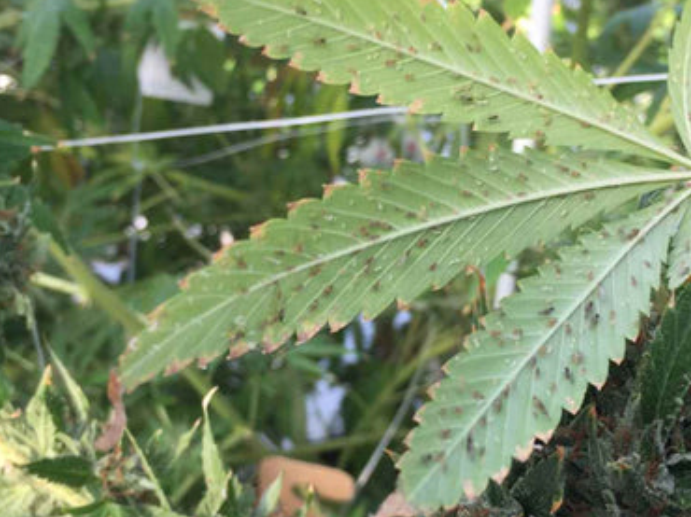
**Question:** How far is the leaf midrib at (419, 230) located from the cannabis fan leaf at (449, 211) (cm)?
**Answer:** 0.7 centimeters.

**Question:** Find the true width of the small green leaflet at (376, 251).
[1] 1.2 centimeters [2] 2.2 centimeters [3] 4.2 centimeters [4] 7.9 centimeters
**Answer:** 2

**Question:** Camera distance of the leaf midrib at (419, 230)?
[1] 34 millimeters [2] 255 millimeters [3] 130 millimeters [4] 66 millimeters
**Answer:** 2

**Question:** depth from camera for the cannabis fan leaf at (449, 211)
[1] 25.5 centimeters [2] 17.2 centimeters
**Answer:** 1

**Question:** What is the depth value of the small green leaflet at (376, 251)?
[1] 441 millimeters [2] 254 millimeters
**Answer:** 2

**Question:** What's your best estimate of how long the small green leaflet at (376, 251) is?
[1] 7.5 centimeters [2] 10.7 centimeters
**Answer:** 2

